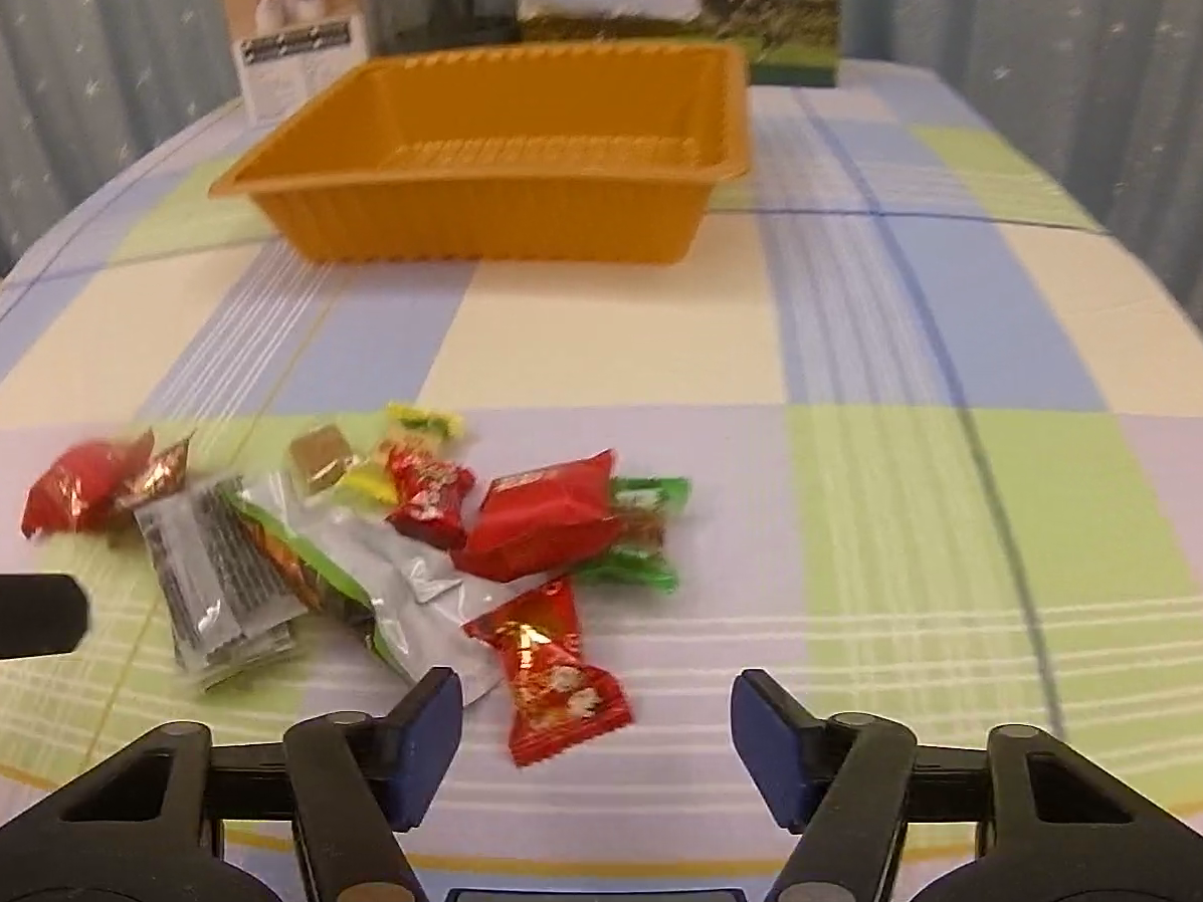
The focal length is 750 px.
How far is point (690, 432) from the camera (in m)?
0.276
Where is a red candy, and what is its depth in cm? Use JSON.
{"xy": [556, 673], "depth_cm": 19.1}
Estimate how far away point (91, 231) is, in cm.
48.6
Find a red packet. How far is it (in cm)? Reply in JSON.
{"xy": [79, 488], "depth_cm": 23.5}
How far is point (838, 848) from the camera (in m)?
0.064
